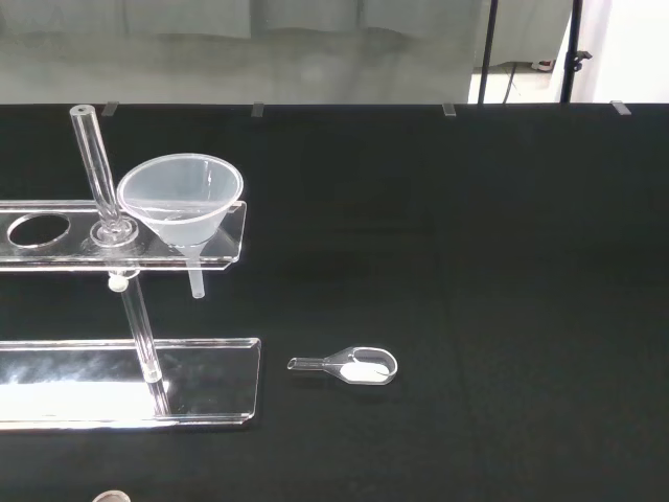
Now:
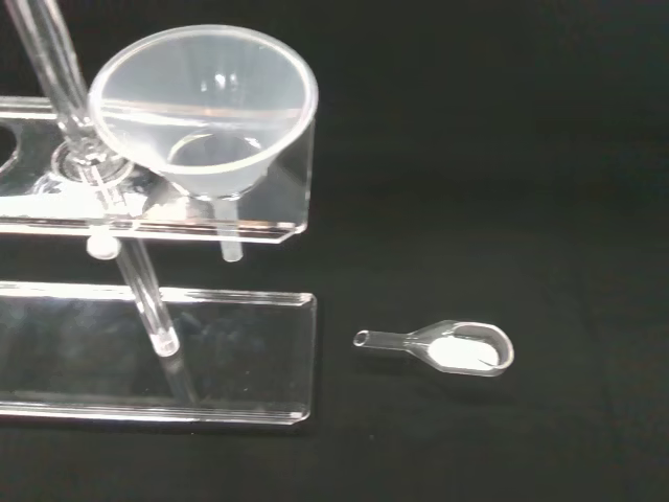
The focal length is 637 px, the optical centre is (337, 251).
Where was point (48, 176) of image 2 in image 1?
[86, 240]
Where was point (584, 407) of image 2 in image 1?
[449, 403]
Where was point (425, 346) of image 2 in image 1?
[337, 366]
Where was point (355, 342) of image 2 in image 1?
[288, 366]
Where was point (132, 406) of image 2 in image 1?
[127, 416]
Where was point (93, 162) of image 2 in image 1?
[114, 232]
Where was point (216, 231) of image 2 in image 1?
[186, 264]
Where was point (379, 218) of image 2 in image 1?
[309, 288]
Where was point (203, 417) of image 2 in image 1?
[178, 421]
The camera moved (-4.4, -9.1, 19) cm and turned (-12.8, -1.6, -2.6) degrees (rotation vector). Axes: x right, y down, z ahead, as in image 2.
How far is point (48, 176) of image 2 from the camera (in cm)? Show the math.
Match in image 1: (86, 240)
Lens distortion: small
Corrected for the turn = (86, 240) rotated by (12.8, 1.6, 2.6) degrees = (103, 84)
Parallax in y = 84 - 176 = -92 px
Pixels from centre = 84 - 251 = -167 px
Depth = (focal length * move down - pixels from centre * move ahead) / parallax = (637 * (-9.1) - (-167) * 19) / (-92) = (-5796.7 - (-3173)) / (-92) = -2623.7 / (-92) = 28.5 cm
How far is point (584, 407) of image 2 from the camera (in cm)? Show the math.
Match in image 1: (449, 403)
Lens distortion: small
Corrected for the turn = (449, 403) rotated by (12.8, 1.6, 2.6) degrees = (460, 263)
Parallax in y = 263 - 407 = -144 px
Pixels from centre = 263 - 251 = 12 px
Depth = (focal length * move down - pixels from centre * move ahead) / parallax = (637 * (-9.1) - 12 * 19) / (-144) = (-5796.7 - 228) / (-144) = -6024.7 / (-144) = 41.8 cm
